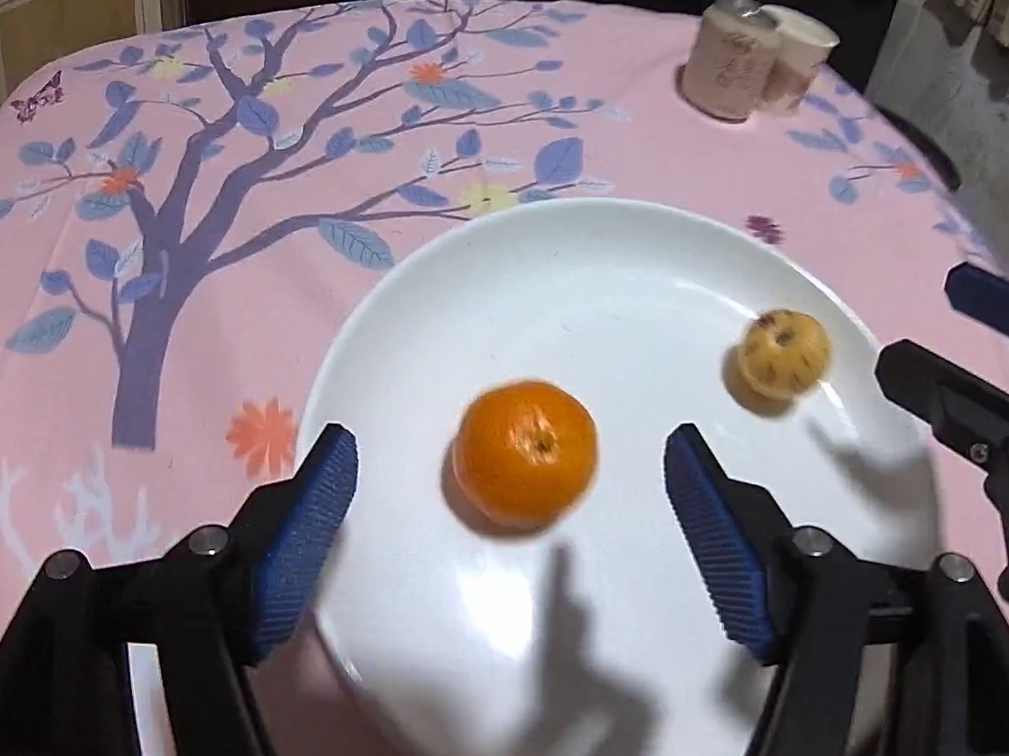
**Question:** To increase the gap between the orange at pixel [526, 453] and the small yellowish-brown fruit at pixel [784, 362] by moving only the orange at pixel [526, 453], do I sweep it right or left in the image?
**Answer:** Left.

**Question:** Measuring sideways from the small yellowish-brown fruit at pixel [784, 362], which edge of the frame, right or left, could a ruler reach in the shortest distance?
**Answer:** Right.

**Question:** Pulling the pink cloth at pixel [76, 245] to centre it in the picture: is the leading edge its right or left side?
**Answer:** Right.

